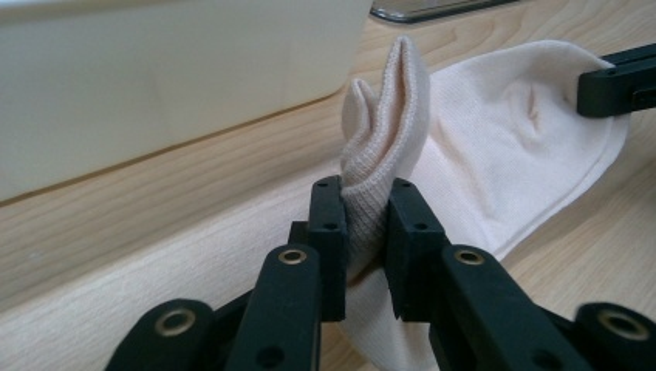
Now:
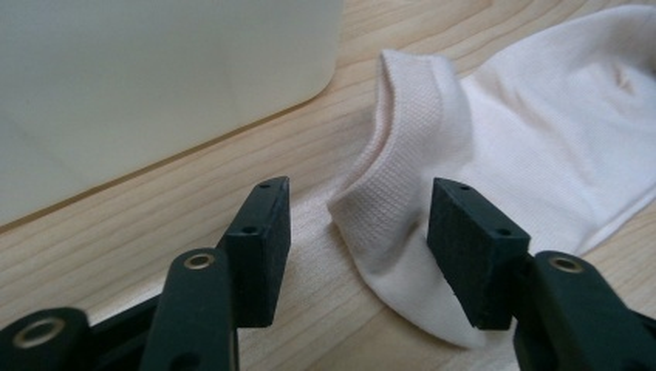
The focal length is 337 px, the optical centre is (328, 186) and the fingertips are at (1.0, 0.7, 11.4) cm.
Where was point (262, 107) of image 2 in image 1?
[298, 96]
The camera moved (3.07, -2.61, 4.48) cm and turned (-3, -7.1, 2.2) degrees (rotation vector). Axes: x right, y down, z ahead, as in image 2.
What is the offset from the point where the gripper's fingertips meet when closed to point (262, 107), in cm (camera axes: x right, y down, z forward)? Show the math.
Match in image 1: (298, 96)
Lens distortion: small
Without the rotation = (298, 96) rotated by (3, 7.1, -2.2) degrees = (336, 78)
Shift in x = 336 − 262 = 74 px
Pixels from centre = 336 − 328 = 8 px
Depth = (focal length × move right − pixels from centre × move ahead) ÷ shift = (337 × 3.07 − 8 × 4.48) ÷ 74 = (1034.59 − 35.84) ÷ 74 = 998.75 ÷ 74 = 13.5 cm
Right of the camera = (x − centre x) × depth ÷ focal length = (262 − 328) × 13.5 ÷ 337 = -2.6 cm
Down from the camera = (y − centre y) × depth ÷ focal length = (107 − 186) × 13.5 ÷ 337 = -3.2 cm
From the fingertips = (right, down, depth) − fingertips = (-2.6, -3.2, 13.5) − (1.0, 0.7, 11.4) = (-3.6, -3.9, 2.1) cm
Between the fingers? no
